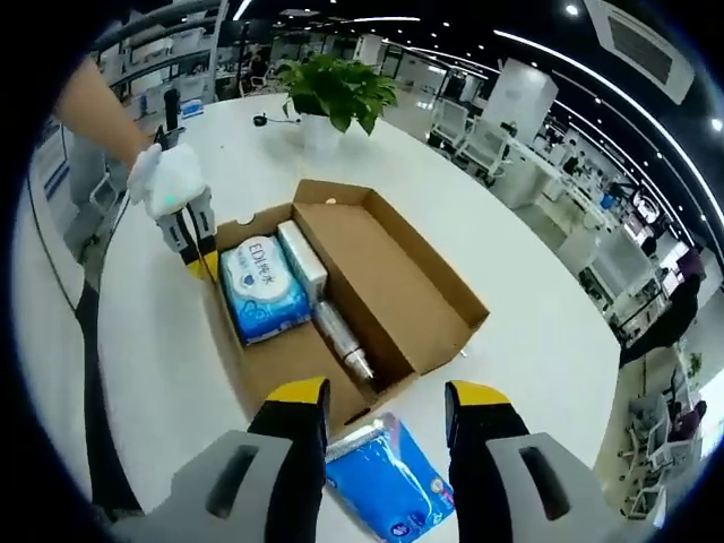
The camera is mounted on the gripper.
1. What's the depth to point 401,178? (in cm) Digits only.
66.7
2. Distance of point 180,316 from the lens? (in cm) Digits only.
25.8
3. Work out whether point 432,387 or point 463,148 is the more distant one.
point 463,148
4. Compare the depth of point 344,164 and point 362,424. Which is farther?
point 344,164
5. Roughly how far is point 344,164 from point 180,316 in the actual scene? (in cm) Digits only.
57.2
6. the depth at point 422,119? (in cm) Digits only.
392.0
